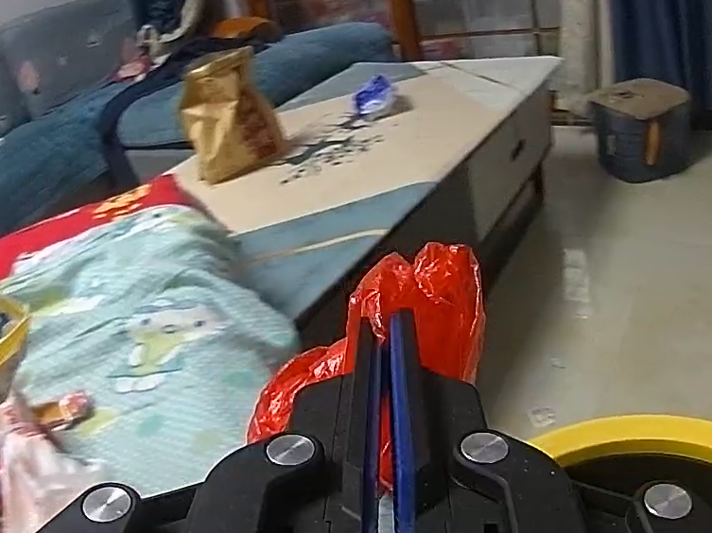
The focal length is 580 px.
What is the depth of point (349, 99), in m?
1.544
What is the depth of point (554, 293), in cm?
129.3
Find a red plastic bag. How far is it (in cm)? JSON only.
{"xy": [435, 284], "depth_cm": 13.5}
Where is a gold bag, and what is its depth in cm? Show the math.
Location: (231, 123)
Edge pixels: (207, 61), (247, 171)
Apparent size = sqrt((247 - 207)^2 + (171 - 61)^2) = 117 px
Physical size: about 24.1 cm
Depth = focal length * physical size / apparent size = 580 * 24.1 / 117 = 119.5 cm
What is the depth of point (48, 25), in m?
2.641
